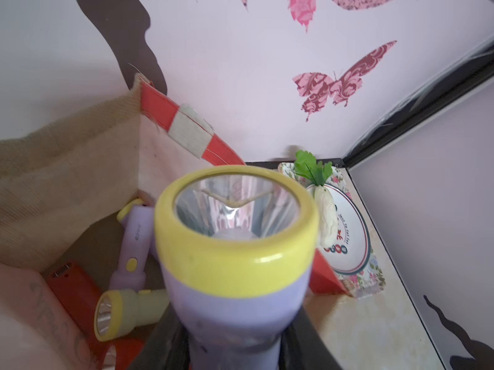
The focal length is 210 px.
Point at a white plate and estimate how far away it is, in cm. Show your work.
Position in the image: (348, 255)
Endpoints: (341, 273), (349, 198)
Size in the image = sqrt((349 - 341)**2 + (273 - 198)**2) = 75 px
Real size ~ 17.7 cm
Distance = focal length * real size / size in the image = 210 * 17.7 / 75 = 49.6 cm
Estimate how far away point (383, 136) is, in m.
0.59
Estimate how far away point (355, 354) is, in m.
0.39
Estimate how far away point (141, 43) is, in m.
0.25
